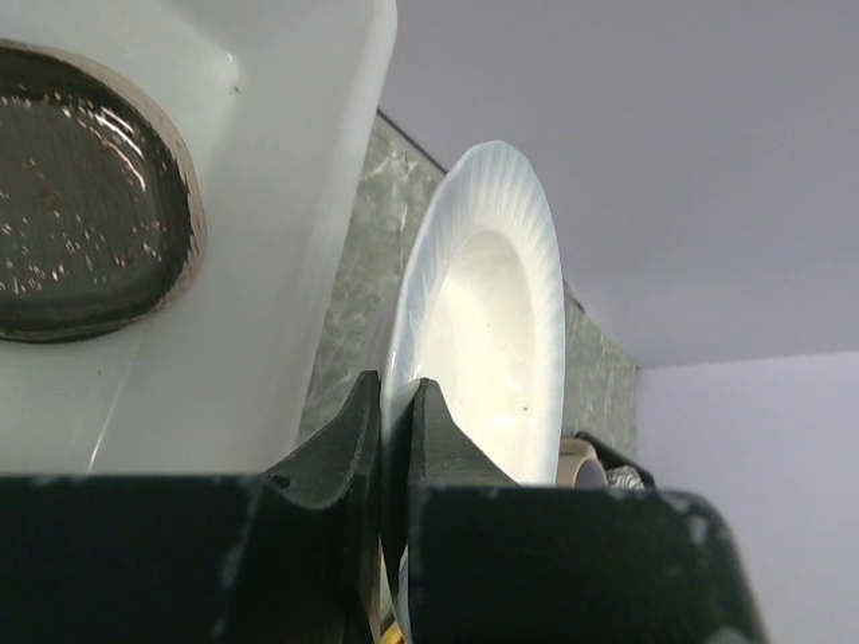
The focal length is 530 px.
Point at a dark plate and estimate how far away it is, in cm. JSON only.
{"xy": [81, 215], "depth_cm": 28.0}
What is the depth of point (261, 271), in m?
0.275
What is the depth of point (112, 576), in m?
0.030
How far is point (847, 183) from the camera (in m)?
0.492
